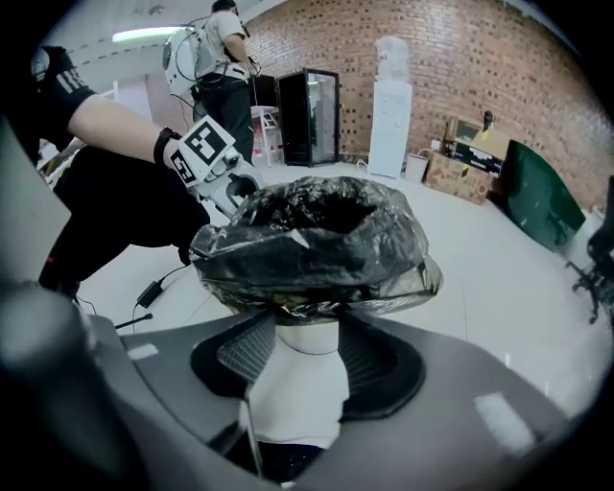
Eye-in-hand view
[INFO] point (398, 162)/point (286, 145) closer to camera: point (398, 162)
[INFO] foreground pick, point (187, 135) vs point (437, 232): point (187, 135)
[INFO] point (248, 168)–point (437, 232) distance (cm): 86.1
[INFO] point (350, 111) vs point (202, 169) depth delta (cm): 110.3
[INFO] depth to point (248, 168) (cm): 25.5
